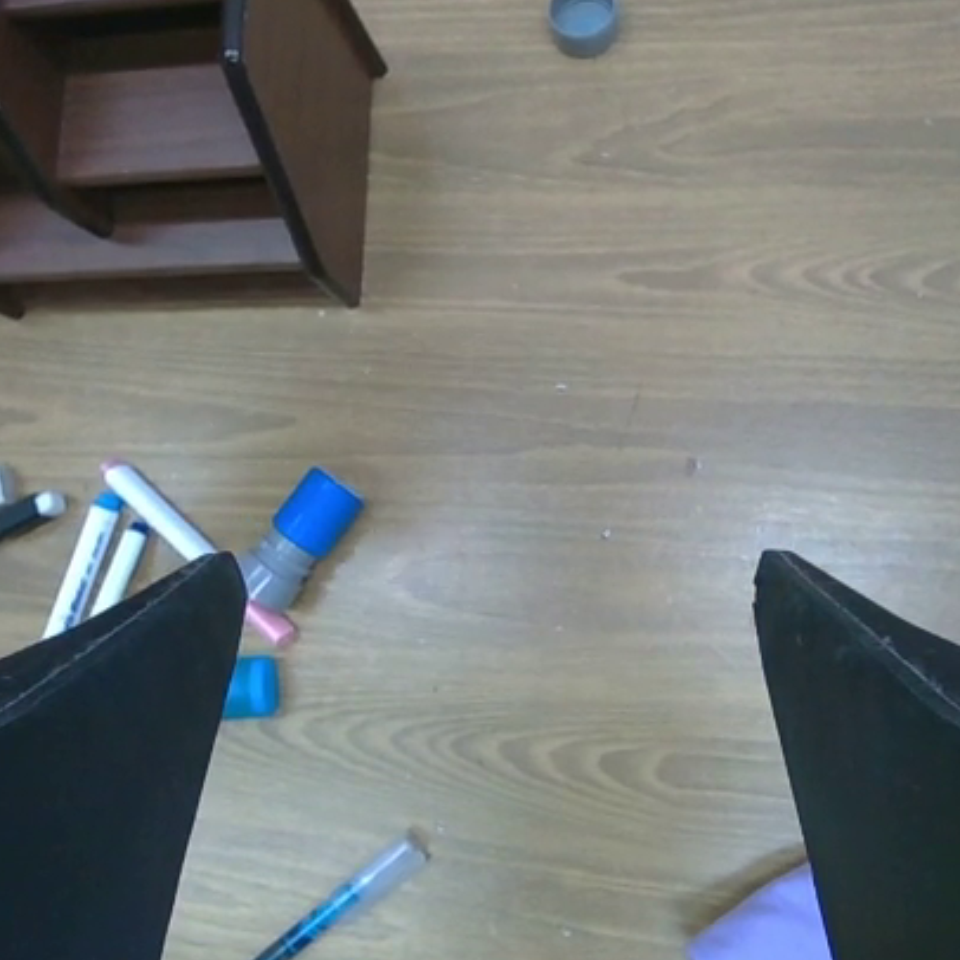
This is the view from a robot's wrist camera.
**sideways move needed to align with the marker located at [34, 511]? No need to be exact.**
22 centimetres to the left

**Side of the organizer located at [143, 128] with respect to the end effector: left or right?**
left

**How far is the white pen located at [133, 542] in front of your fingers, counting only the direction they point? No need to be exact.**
16 centimetres

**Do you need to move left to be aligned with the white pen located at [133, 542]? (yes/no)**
yes

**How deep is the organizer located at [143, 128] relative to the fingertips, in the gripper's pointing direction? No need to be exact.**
26 centimetres

